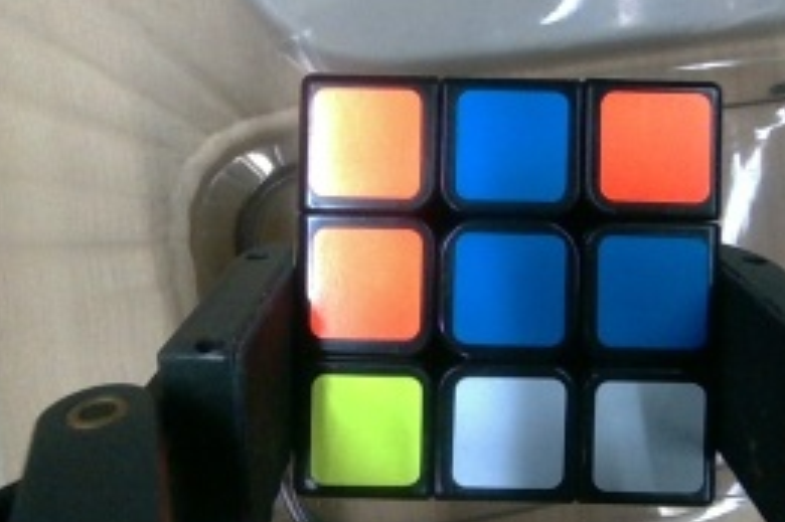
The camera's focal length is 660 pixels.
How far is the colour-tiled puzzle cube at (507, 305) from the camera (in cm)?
9.5
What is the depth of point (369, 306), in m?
0.09
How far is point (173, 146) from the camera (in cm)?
16.5
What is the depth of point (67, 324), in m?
0.17
